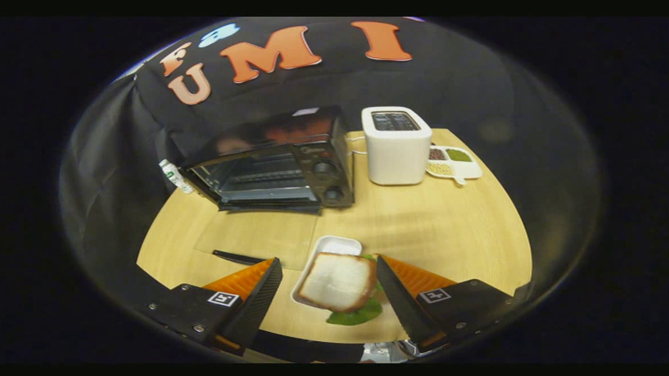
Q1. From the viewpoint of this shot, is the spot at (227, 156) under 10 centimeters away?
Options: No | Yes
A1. No

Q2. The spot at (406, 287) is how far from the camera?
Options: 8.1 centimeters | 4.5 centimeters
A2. 8.1 centimeters

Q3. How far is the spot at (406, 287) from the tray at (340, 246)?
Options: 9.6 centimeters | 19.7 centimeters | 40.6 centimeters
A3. 19.7 centimeters

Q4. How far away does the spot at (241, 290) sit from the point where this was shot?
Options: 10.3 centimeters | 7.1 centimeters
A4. 7.1 centimeters

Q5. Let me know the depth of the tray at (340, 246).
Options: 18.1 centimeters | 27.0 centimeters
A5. 27.0 centimeters

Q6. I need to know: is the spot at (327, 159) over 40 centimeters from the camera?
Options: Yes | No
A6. No

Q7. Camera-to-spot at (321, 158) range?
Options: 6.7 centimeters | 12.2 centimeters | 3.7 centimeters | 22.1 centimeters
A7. 22.1 centimeters

